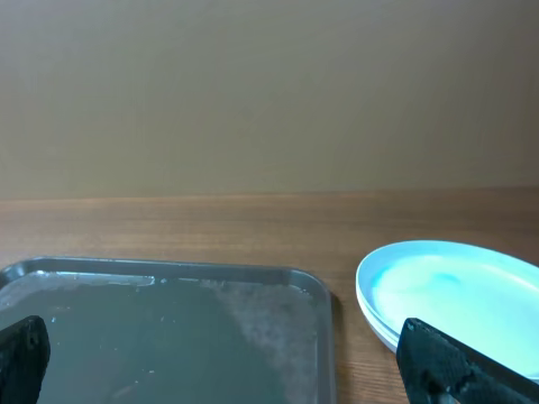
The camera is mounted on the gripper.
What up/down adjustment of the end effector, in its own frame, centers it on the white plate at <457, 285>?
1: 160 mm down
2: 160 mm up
1
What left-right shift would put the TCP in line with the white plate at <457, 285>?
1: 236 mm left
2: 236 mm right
2
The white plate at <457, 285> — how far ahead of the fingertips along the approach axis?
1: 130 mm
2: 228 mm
2
